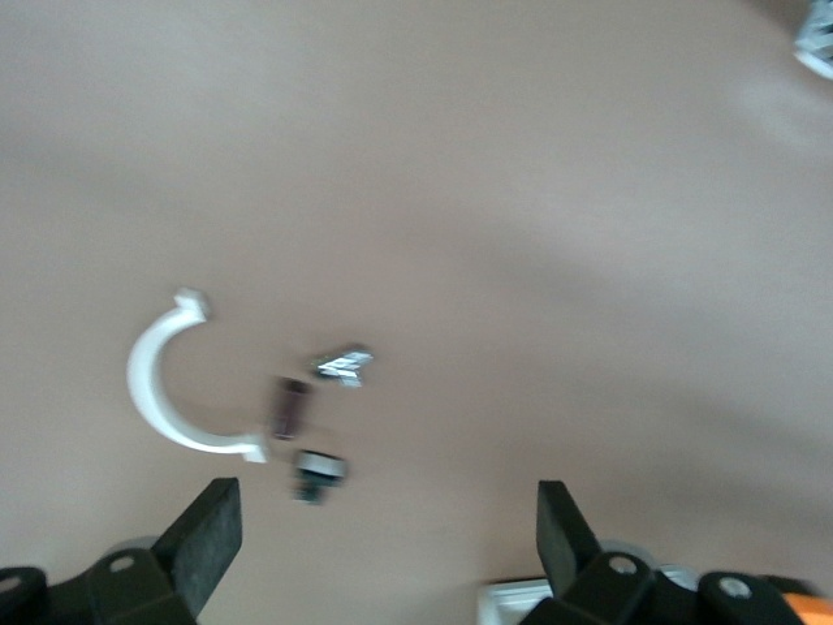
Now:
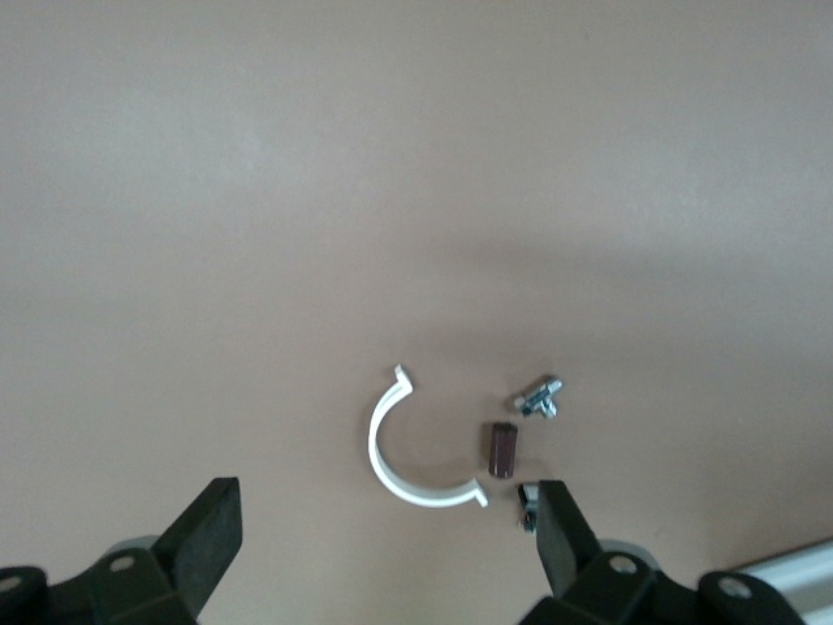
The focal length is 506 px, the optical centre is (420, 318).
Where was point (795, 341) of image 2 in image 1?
[618, 379]
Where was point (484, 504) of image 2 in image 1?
[258, 461]
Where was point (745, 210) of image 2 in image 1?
[604, 230]
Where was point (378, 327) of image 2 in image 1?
[178, 239]
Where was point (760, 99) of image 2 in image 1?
[649, 119]
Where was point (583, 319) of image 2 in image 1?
[410, 296]
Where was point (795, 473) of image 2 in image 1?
[584, 505]
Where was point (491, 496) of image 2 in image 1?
[267, 455]
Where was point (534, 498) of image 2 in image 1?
[311, 467]
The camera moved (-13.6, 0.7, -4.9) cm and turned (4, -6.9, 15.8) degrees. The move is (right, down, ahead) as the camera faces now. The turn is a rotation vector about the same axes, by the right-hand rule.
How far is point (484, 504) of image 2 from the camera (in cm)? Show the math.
Same point in image 1: (258, 461)
Lens distortion: small
Without the rotation = (258, 461) rotated by (-4, 6.9, -15.8) degrees = (368, 526)
Shift in x = 368 - 484 = -116 px
Pixels from centre = 368 - 420 = -52 px
Depth = (focal length * move right - pixels from centre * move ahead) / shift = (506 * (-13.6) - (-52) * (-4.9)) / (-116) = (-6881.6 - 254.8) / (-116) = -7136.4 / (-116) = 61.5 cm
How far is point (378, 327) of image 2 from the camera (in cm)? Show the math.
Same point in image 1: (178, 239)
Lens distortion: small
Without the rotation = (178, 239) rotated by (-4, 6.9, -15.8) degrees = (242, 334)
Shift in x = 242 - 378 = -136 px
Pixels from centre = 242 - 420 = -178 px
Depth = (focal length * move right - pixels from centre * move ahead) / shift = (506 * (-13.6) - (-178) * (-4.9)) / (-136) = (-6881.6 - 872.2) / (-136) = -7753.8 / (-136) = 57.0 cm
